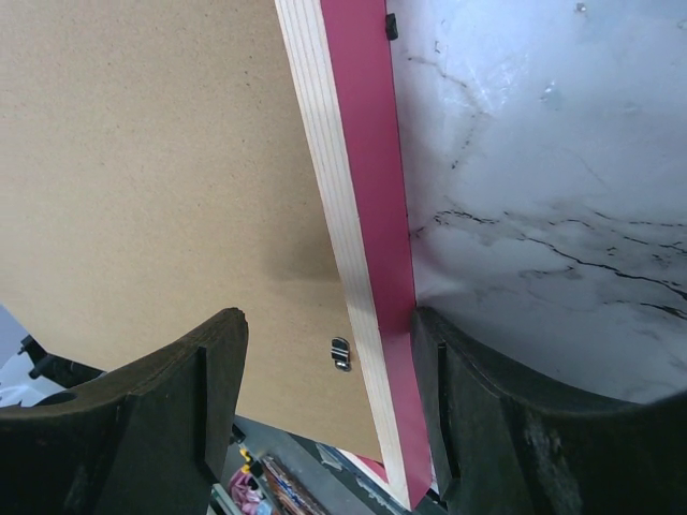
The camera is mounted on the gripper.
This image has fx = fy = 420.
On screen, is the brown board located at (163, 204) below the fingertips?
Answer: Nope.
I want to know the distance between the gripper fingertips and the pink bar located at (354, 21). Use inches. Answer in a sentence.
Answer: It measures 3.6 inches.
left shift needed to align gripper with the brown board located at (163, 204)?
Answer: yep
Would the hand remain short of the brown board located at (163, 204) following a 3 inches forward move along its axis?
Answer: nope
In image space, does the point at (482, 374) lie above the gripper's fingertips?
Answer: Nope.
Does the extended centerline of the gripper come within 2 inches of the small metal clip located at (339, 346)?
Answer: yep
